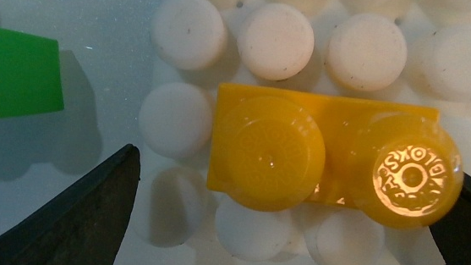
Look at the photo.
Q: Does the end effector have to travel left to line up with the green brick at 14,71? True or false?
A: True.
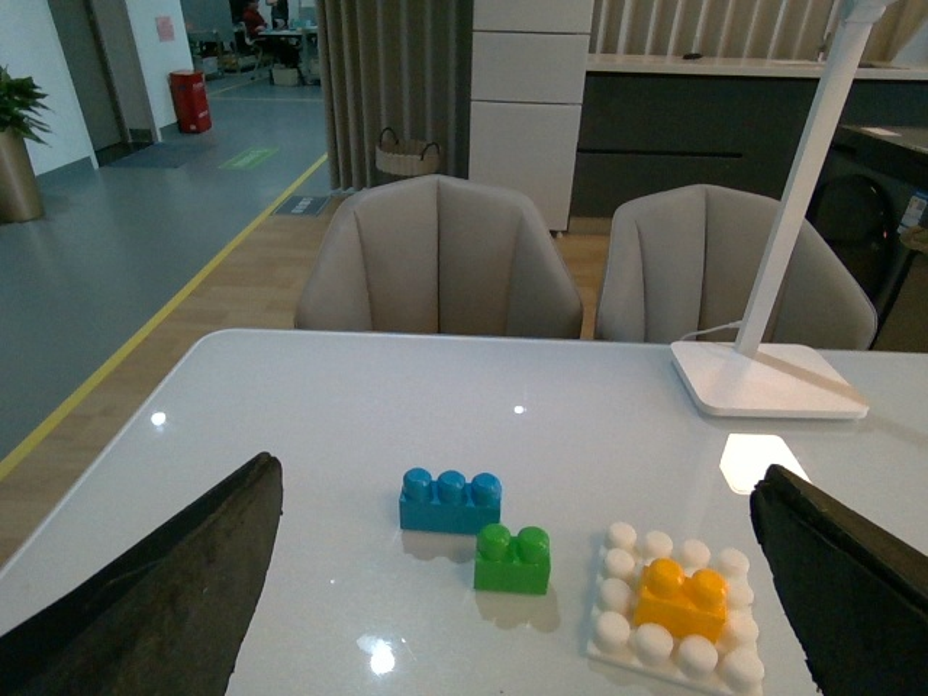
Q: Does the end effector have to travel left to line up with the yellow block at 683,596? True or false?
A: False.
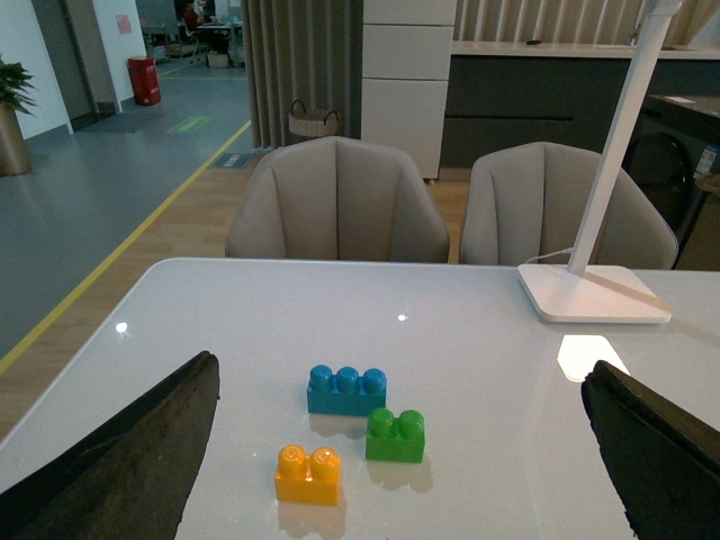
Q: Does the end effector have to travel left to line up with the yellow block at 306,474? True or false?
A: True.
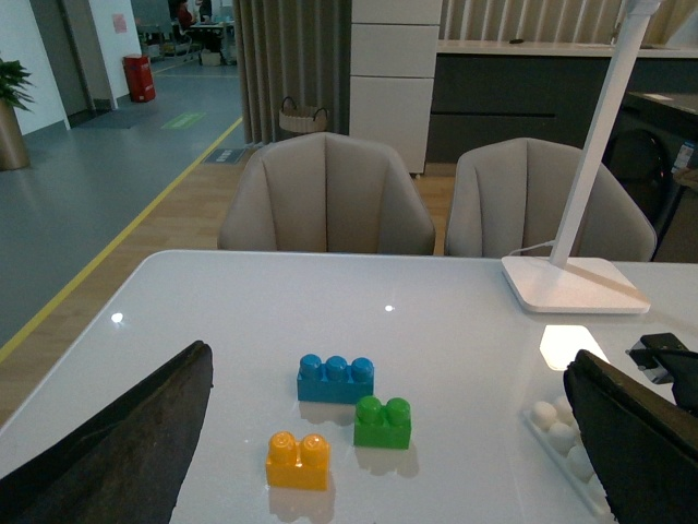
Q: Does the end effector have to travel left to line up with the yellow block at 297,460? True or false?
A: True.
